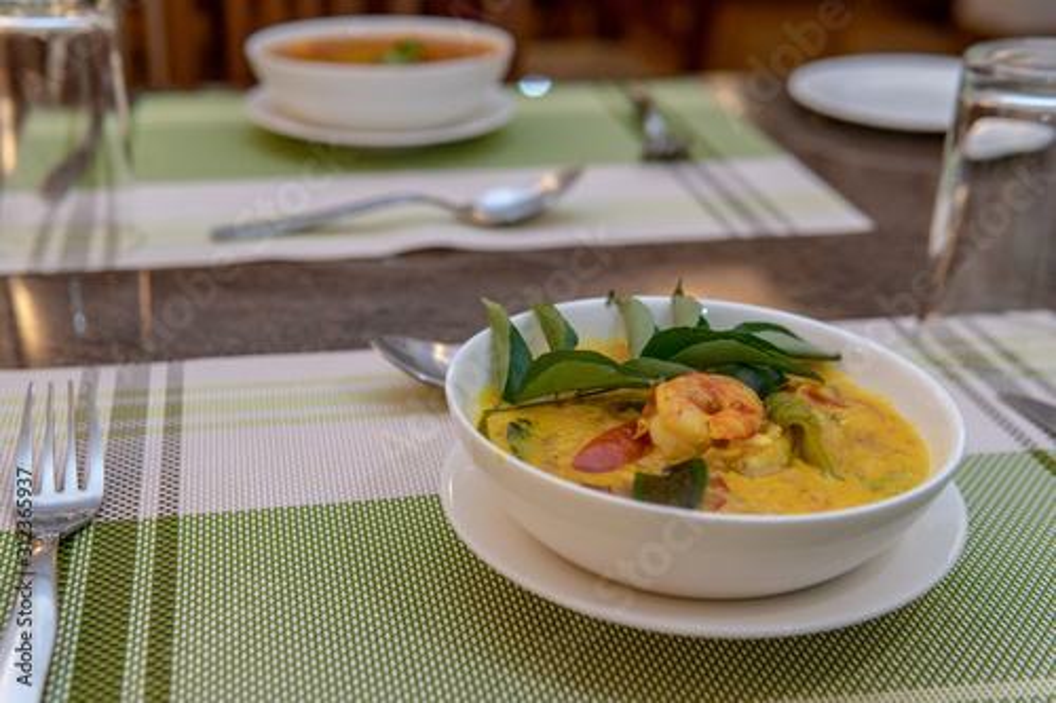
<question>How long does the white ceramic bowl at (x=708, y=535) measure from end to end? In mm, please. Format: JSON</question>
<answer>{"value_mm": 144}</answer>
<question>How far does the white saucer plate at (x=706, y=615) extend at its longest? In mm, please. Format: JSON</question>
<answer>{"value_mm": 146}</answer>
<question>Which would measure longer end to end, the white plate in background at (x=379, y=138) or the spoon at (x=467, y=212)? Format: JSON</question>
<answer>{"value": "spoon"}</answer>
